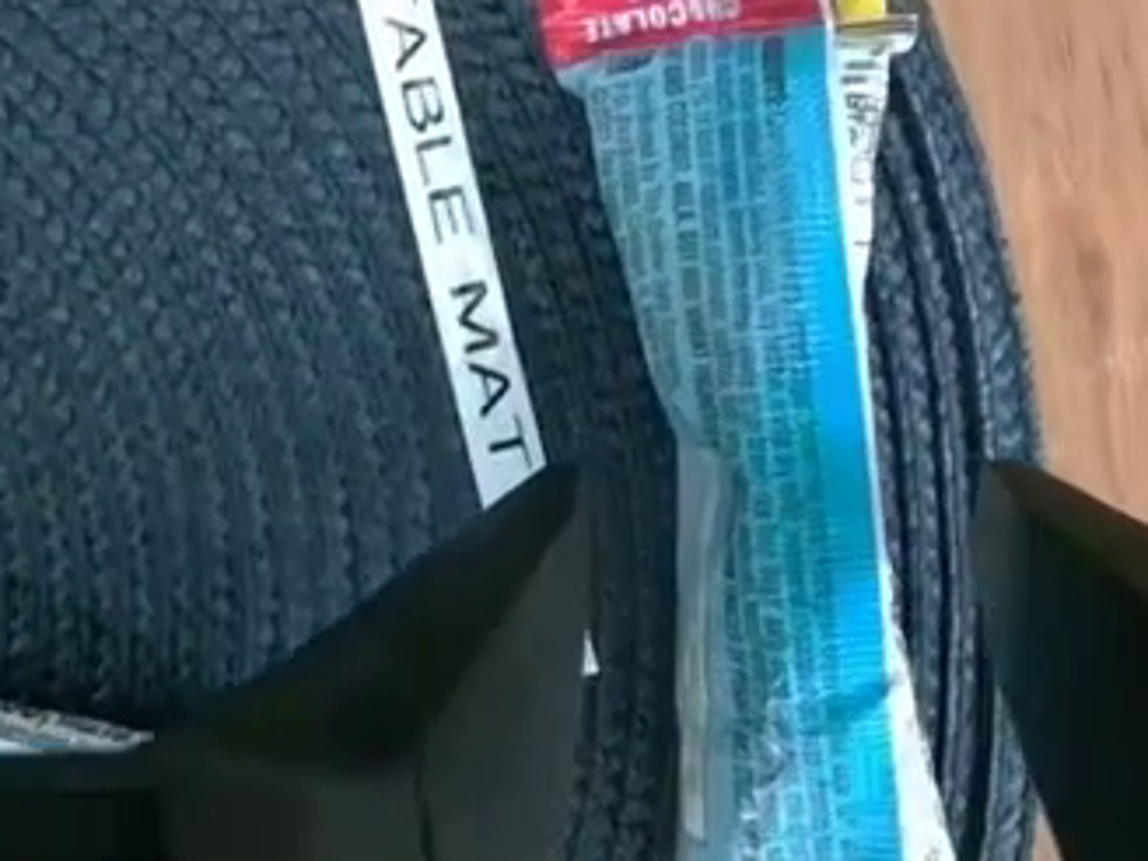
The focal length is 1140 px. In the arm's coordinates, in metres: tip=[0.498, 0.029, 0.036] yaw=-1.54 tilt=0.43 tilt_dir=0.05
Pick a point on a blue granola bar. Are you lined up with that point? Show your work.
Blue granola bar: pixel (757, 379)
Where the gripper would land: (779, 497)
Error right in the image ≈ -0.002 m
Error up in the image ≈ 0.012 m
Image right, in the arm's axes = (cos(yaw), sin(yaw)) = (cos(-1.54), sin(-1.54)) = (0.031, -1.000)
Image up, in the arm's axes = (-sin(yaw), cos(yaw)) = (1.000, 0.031)
Move = error right × image right + error up × image up = -0.002 × (0.031, -1.000) + 0.012 × (1.000, 0.031) = (0.012, 0.002) m
Goal = tip + move = (0.498, 0.029) + (0.012, 0.002) = (0.510, 0.031) m
Distance to move = √(0.012² + 0.002²) = 0.012 m
Lined up (within 0.02 m)? 0.012 < 0.02, so yes
